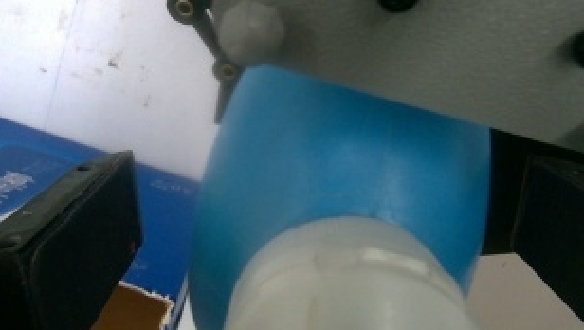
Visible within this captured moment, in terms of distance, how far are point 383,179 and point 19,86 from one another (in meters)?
0.367

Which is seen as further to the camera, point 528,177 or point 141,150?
point 141,150

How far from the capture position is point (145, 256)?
240 mm

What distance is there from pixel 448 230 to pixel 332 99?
0.031m

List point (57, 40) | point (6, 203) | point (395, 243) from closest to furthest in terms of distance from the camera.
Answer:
point (395, 243)
point (6, 203)
point (57, 40)

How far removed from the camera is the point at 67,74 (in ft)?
1.099

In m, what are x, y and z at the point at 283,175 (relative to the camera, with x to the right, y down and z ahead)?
(-0.002, 0.002, 0.073)

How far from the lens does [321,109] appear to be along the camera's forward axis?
0.244 feet

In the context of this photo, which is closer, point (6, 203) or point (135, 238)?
point (135, 238)

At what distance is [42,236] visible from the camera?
0.212 ft

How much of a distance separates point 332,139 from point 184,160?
0.308m

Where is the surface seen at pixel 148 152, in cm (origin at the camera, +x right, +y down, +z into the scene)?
(-12.6, -1.1, 35.9)

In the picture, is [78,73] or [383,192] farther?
[78,73]

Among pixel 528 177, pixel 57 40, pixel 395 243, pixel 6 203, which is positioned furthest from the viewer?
pixel 57 40

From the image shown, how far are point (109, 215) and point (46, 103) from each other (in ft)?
1.035

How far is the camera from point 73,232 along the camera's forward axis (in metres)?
0.071

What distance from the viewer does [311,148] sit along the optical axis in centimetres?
7.2

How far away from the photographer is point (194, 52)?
334mm

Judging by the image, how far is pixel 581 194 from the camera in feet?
0.251

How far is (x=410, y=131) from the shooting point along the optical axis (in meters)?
0.074

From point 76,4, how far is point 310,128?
1.068 ft

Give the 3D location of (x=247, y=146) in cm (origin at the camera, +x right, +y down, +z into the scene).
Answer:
(-0.8, -0.3, 7.8)
